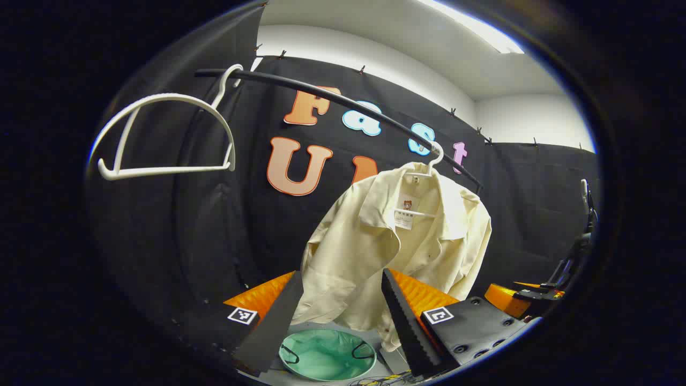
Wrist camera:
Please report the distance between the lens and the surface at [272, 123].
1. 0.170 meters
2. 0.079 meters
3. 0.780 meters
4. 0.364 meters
3
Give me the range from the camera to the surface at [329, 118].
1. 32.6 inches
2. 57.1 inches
1
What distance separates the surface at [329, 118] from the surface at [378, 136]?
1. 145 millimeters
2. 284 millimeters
2
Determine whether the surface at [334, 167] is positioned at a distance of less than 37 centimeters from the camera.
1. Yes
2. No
2
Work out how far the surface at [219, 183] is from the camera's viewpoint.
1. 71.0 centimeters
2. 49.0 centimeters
1
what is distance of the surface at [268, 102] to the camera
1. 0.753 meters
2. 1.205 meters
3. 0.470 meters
1
